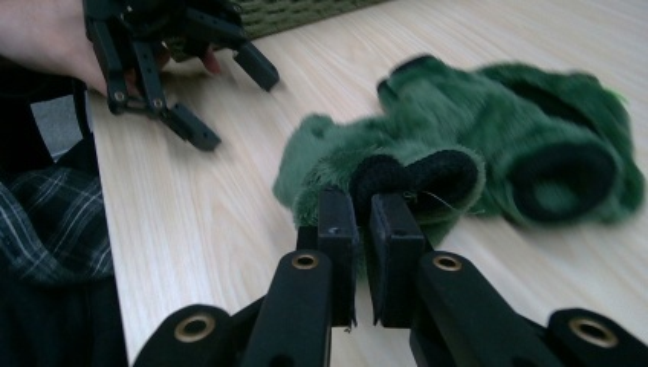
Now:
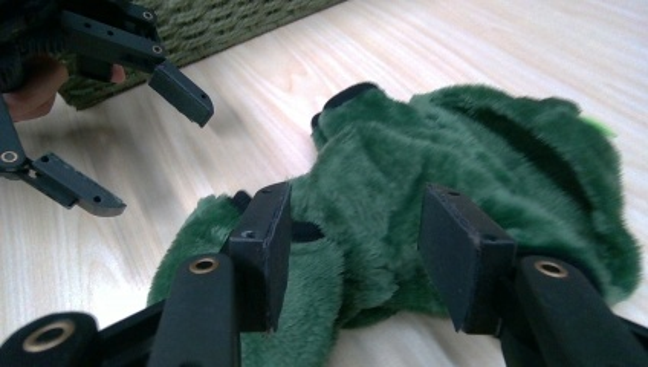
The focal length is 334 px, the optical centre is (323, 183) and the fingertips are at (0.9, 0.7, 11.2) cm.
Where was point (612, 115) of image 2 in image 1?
[620, 92]
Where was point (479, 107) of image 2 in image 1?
[515, 79]
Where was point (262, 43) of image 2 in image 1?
[328, 25]
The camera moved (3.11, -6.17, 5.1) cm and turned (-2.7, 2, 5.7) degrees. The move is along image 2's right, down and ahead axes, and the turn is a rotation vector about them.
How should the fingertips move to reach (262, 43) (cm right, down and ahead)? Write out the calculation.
Same point in image 1: (328, 25)
Lens distortion: small
Corrected for the turn = (328, 25) rotated by (2.7, -2, -5.7) degrees = (299, 6)
Disparity in x = 299 − 262 = 37 px
Pixels from centre = 299 − 323 = -24 px
Depth = (focal length × move right − pixels from centre × move ahead) / disparity = (334 × 3.11 − (-24) × 5.1) / 37 = (1038.74 − (-122.4)) / 37 = 1161.14 / 37 = 31.4 cm
Right of the camera = (x − centre x) × depth / focal length = (262 − 323) × 31.4 / 334 = -5.7 cm
Down from the camera = (y − centre y) × depth / focal length = (43 − 183) × 31.4 / 334 = -13.2 cm
Offset = (right, down, depth) − fingertips = (-5.7, -13.2, 31.4) − (0.9, 0.7, 11.2) = (-6.6, -13.9, 20.2) cm
Between the fingers? no
